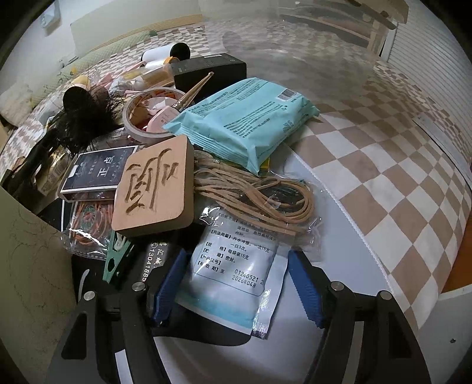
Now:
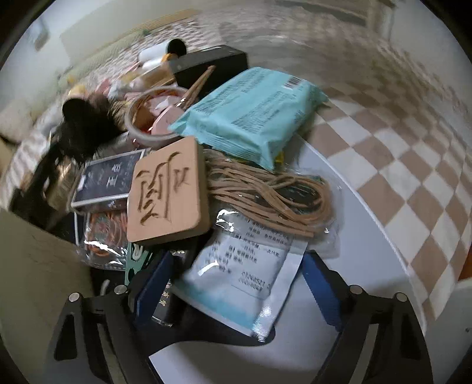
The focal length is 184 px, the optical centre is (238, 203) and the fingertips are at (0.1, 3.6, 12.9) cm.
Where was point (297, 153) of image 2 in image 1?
[283, 161]
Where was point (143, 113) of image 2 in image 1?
[140, 111]
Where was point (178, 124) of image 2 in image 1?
[173, 124]
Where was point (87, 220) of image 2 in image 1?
[75, 208]
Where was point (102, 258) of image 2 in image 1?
[85, 247]
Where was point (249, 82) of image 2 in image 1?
[244, 91]
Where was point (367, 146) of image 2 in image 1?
[353, 160]
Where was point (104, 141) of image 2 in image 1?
[100, 134]
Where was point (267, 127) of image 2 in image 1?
[256, 133]
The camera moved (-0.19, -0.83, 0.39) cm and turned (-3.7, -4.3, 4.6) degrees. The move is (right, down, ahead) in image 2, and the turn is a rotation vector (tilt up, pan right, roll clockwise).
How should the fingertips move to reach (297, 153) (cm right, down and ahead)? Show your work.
Same point in image 1: (283, 161)
Lens distortion: too large to triangulate
Depth by eye ≈ 15.1 cm
Right of the camera ≈ 5.2 cm
Down from the camera ≈ -4.3 cm
Offset = (right, down, depth) - fingertips = (5.2, -4.3, 15.1) - (0.1, 3.6, 12.9) = (5.1, -7.9, 2.2) cm
Is that point where the fingertips would close? no
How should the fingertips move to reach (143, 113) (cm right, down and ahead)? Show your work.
Same point in image 1: (140, 111)
Lens distortion: too large to triangulate
Depth by eye ≈ 18.7 cm
Right of the camera ≈ -11.8 cm
Down from the camera ≈ -11.2 cm
Offset = (right, down, depth) - fingertips = (-11.8, -11.2, 18.7) - (0.1, 3.6, 12.9) = (-11.9, -14.8, 5.8) cm
Is that point where the fingertips would close? no
